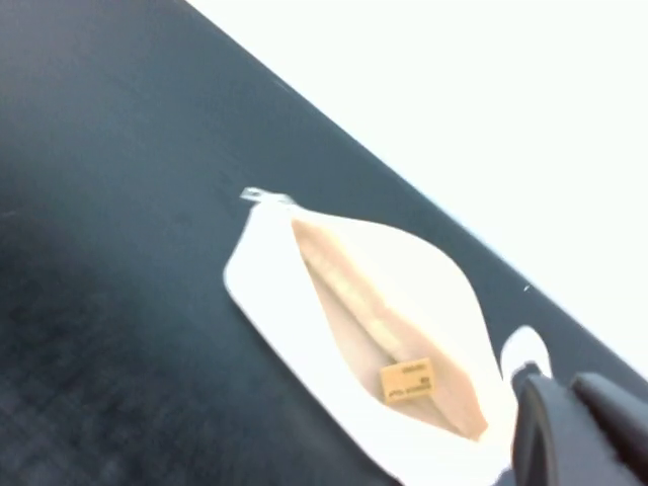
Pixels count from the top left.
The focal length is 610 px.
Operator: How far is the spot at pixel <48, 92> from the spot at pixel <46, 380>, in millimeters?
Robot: Roughly 200 millimeters
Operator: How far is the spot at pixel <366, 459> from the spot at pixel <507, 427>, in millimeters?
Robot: Roughly 101 millimeters
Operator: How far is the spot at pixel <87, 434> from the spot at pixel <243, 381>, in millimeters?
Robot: Roughly 100 millimeters
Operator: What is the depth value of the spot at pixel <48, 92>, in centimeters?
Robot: Roughly 43.3 centimeters
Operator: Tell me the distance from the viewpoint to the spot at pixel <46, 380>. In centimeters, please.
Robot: Roughly 38.0 centimeters
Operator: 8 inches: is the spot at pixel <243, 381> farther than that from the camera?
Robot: Yes
